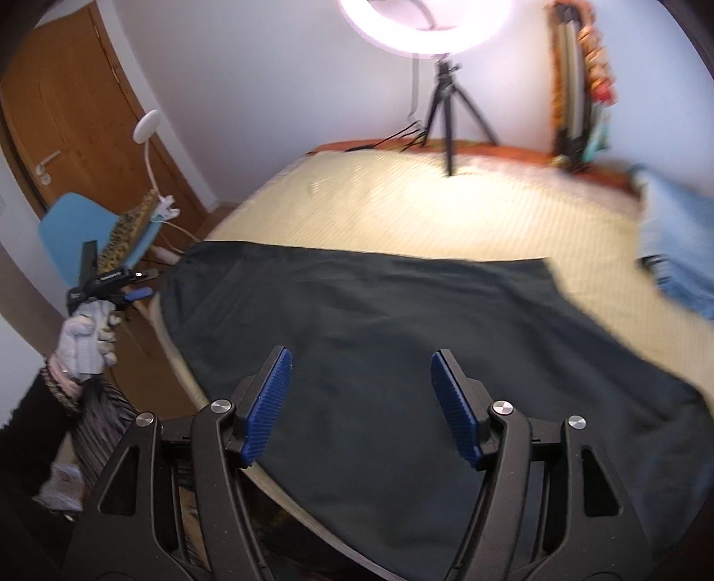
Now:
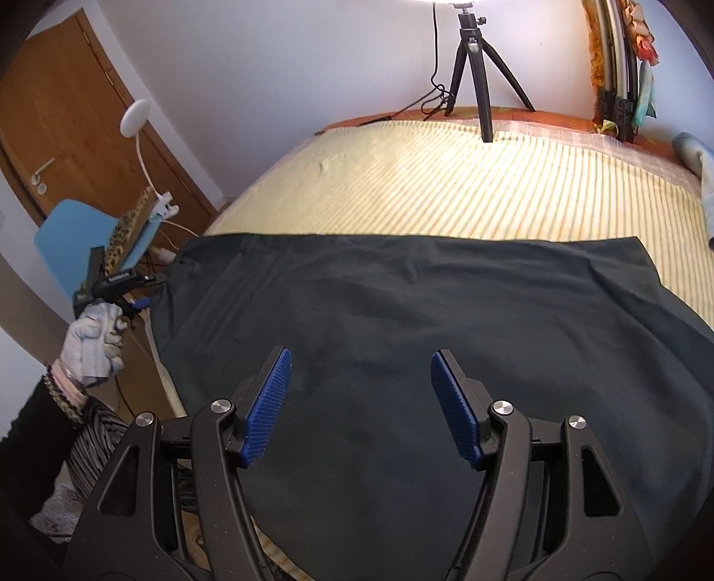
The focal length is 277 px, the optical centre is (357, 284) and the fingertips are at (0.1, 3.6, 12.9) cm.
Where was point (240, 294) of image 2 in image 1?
[243, 292]
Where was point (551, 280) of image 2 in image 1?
[472, 289]
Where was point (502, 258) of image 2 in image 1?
[439, 272]
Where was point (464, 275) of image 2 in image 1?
[407, 283]
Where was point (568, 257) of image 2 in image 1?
[488, 273]
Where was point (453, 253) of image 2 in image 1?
[403, 267]
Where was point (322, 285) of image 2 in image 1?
[308, 287]
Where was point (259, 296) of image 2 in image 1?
[258, 293]
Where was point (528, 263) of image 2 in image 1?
[458, 276]
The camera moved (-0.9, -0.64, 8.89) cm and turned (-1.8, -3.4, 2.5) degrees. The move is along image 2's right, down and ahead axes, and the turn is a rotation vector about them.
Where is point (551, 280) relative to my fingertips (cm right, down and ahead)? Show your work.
Same point in image 1: (472, 289)
Lens distortion: too large to triangulate
Depth by eye ≈ 15.5 cm
Right of the camera ≈ 13.3 cm
Down from the camera ≈ -0.2 cm
From the fingertips = (right, down, depth) − fingertips = (13.3, -0.2, 15.5) − (0.1, 3.6, 12.9) = (13.2, -3.8, 2.6) cm
If I closed now, would that point be between the fingertips? no
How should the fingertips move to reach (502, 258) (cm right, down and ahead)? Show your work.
Same point in image 1: (439, 272)
Lens distortion: too large to triangulate
Depth by eye ≈ 18.1 cm
Right of the camera ≈ 10.6 cm
Down from the camera ≈ -1.9 cm
From the fingertips = (right, down, depth) − fingertips = (10.6, -1.9, 18.1) − (0.1, 3.6, 12.9) = (10.5, -5.5, 5.2) cm
If I closed now, would that point be between the fingertips? no
